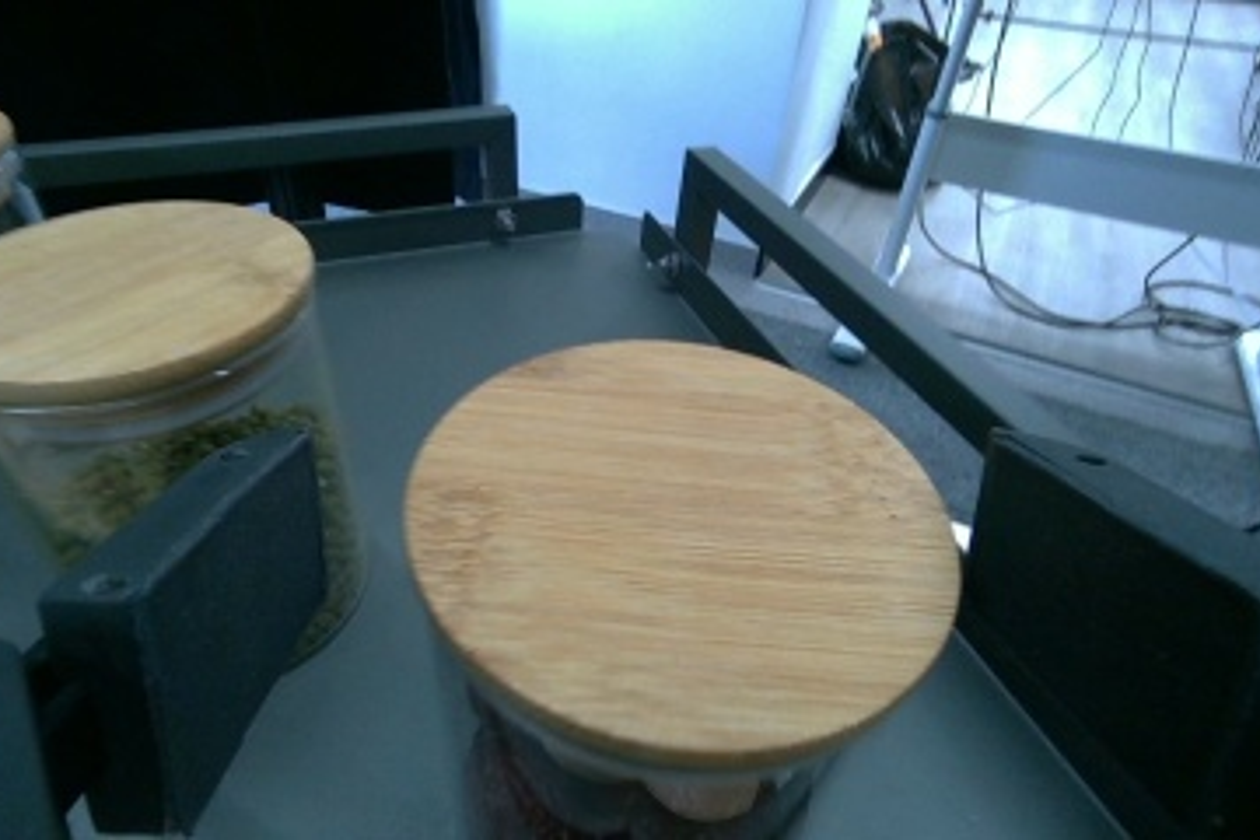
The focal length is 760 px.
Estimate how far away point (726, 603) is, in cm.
8.2
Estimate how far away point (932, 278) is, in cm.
179.2
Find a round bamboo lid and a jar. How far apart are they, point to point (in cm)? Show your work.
Round bamboo lid: at (89, 309), depth: about 13.0 cm
Jar: at (684, 551), depth: about 8.8 cm
Gap in the image plane: about 10.2 cm
Depth gap = 13.0 - 8.8 = 4.2 cm
Total distance = sqrt(gap in the image plane^2 + depth gap^2) = sqrt(10.2^2 + 4.2^2) = 11.0 cm
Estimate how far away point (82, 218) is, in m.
0.156
